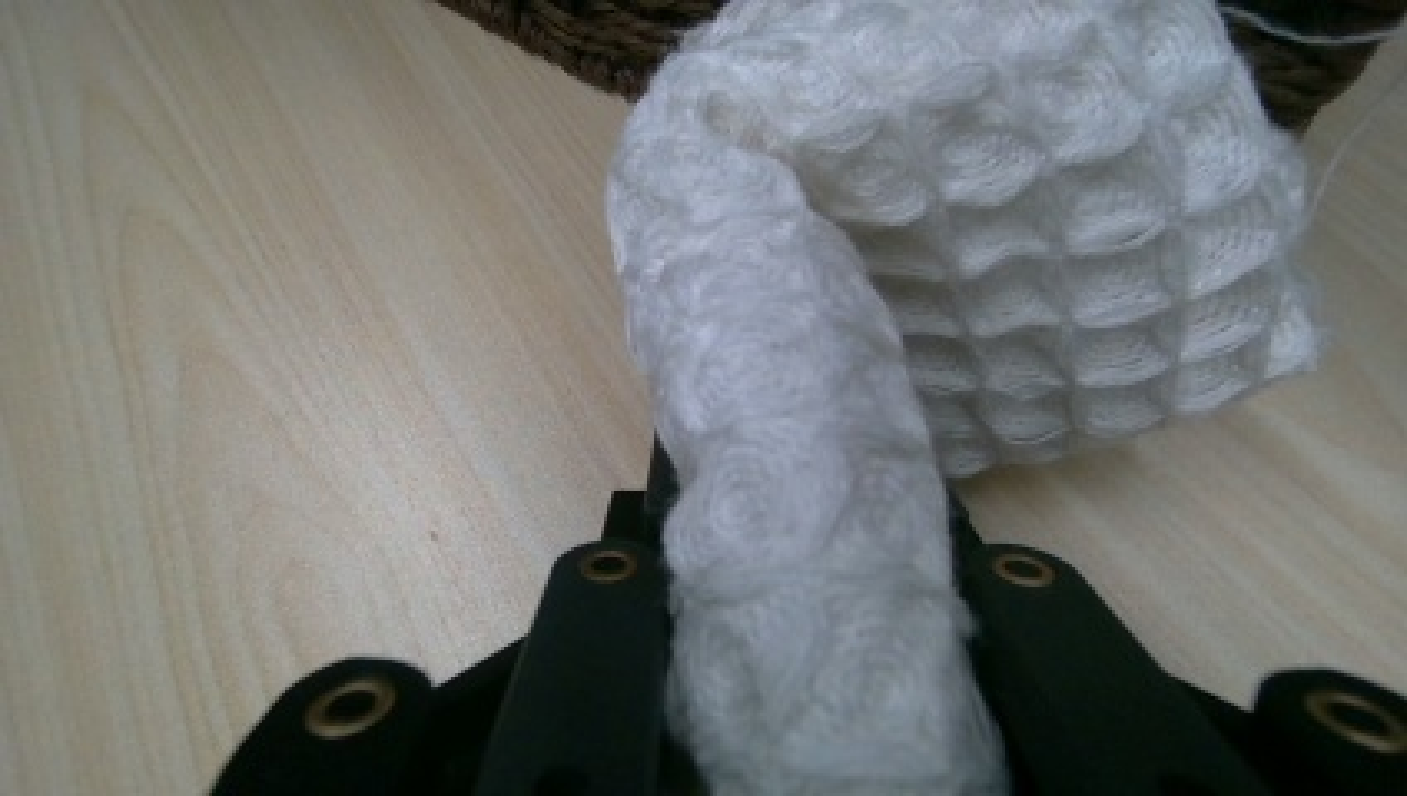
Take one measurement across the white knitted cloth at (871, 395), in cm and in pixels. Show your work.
True size ≈ 6.6 cm
Endpoints: (654, 399), (1245, 390)
Size in the image = √((1245 − 654)² + (399 − 390)²) = 591 px
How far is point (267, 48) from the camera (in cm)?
17.4
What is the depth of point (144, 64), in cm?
17.4
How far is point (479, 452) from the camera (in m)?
0.129
